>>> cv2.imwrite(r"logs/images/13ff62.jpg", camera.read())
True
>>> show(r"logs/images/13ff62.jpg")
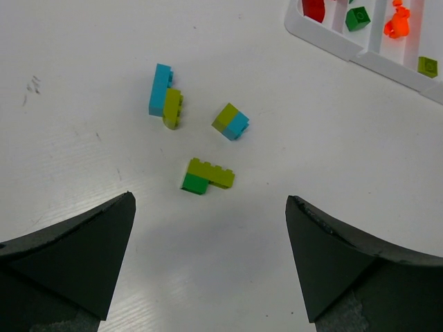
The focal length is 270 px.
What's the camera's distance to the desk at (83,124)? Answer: 0.36 m
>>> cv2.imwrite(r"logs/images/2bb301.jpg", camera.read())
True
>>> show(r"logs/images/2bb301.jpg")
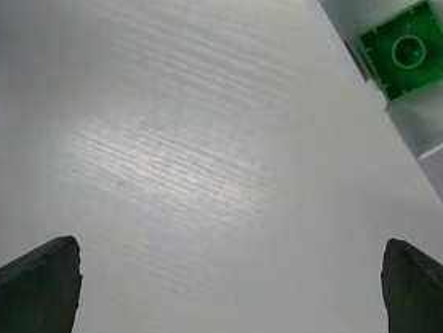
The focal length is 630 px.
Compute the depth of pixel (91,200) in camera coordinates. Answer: 0.34 m
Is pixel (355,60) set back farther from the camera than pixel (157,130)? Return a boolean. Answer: False
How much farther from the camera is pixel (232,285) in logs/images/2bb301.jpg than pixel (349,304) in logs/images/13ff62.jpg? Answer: 0.24 m
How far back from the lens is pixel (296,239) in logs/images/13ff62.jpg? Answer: 0.13 m
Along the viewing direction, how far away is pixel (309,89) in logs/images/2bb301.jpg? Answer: 0.29 m
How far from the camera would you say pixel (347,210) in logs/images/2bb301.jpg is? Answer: 0.29 m
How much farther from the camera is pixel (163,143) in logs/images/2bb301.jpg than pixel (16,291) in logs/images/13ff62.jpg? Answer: 0.25 m
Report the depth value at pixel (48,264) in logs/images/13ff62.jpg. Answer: 0.08 m
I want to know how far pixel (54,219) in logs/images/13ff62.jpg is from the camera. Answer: 0.33 m
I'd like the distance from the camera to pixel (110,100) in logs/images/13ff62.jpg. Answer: 0.37 m
